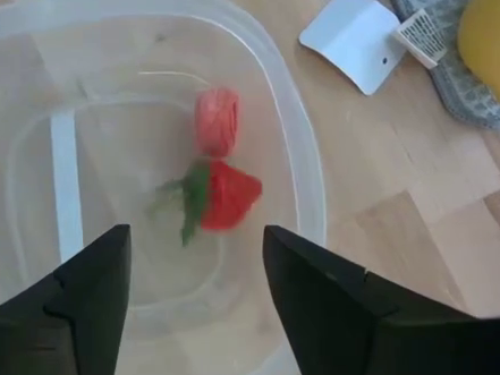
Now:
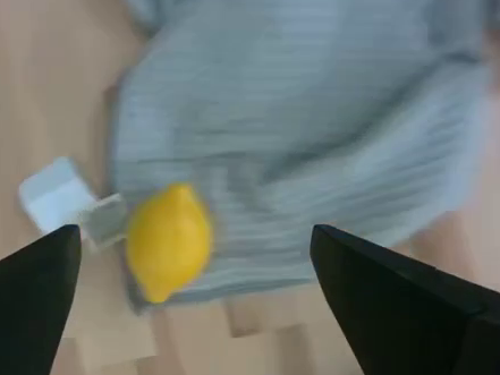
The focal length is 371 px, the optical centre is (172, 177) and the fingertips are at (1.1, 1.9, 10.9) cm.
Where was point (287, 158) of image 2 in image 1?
out of view
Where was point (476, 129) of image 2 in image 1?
out of view
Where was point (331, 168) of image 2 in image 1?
out of view
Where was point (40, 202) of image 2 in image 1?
[337, 41]
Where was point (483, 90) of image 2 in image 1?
out of view
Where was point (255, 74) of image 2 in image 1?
out of view
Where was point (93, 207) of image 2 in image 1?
[400, 28]
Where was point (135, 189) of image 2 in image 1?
[438, 1]
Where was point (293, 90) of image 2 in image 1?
out of view
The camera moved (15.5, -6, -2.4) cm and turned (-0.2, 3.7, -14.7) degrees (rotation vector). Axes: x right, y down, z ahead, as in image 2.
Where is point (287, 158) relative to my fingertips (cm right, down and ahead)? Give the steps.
In image 1: out of view, so can't triangulate
Estimated depth ~ 20.7 cm
Right of the camera = (x - centre x) * depth / focal length = (287 - 172) * 20.7 / 371 = 6.4 cm
Down from the camera = (y - centre y) * depth / focal length = (158 - 177) * 20.7 / 371 = -1.1 cm
Offset = (right, down, depth) - fingertips = (6.4, -1.1, 20.7) - (1.1, 1.9, 10.9) = (5.3, -3.0, 9.8) cm
Between the fingers? no
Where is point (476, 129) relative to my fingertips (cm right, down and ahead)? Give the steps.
In image 1: out of view, so can't triangulate
Estimated depth ~ 18.1 cm
Right of the camera ~ 15.1 cm
Down from the camera ~ -2.3 cm
Offset = (right, down, depth) - fingertips = (15.1, -2.3, 18.1) - (1.1, 1.9, 10.9) = (14.0, -4.2, 7.2) cm
Between the fingers? no
